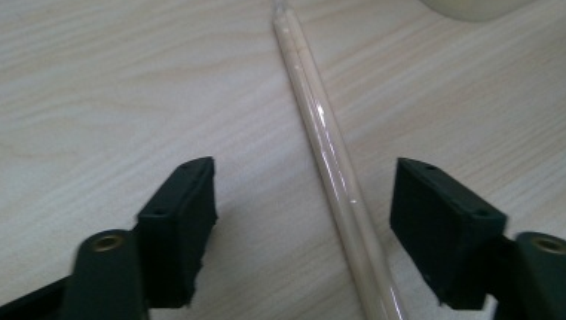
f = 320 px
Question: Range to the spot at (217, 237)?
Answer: About 10.8 cm

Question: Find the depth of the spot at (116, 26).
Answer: About 14.9 cm

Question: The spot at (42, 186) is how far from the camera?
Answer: About 11.3 cm

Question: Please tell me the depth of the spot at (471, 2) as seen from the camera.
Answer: About 14.8 cm

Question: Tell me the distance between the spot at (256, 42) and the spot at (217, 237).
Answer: About 8.9 cm

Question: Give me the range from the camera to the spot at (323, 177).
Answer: About 11.8 cm

